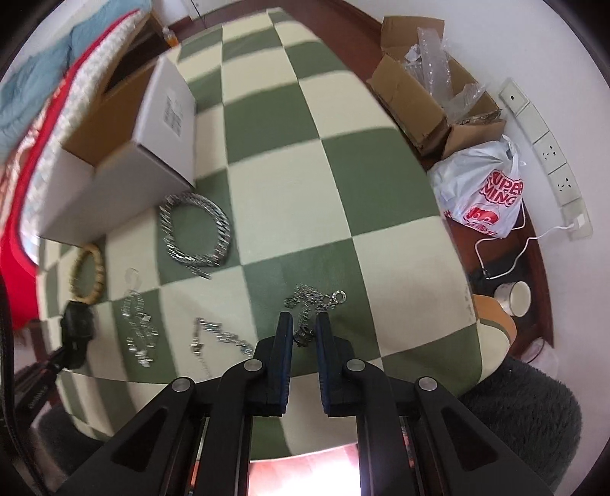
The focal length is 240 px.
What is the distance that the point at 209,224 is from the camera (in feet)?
0.530

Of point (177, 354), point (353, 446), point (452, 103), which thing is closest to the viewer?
point (353, 446)

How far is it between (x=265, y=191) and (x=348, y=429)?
177 millimetres

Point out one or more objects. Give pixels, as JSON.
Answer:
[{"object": "chain", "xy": [311, 305]}]

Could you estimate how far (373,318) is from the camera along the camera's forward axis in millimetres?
139

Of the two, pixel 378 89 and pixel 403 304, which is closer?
pixel 403 304

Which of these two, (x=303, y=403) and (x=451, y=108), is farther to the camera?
(x=451, y=108)

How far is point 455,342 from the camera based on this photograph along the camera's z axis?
128mm

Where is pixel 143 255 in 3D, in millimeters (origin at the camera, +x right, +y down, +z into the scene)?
(-136, -4, 167)

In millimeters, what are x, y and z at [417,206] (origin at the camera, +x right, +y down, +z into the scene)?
(78, -36, 145)

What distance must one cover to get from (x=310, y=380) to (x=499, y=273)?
650mm

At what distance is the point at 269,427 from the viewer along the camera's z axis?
0.444 ft

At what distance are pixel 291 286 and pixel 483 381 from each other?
167mm

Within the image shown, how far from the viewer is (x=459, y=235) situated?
1.773 ft

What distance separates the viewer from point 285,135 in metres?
0.164

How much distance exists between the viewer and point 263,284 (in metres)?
0.150

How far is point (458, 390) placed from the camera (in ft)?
0.402

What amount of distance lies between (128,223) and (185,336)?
0.398ft
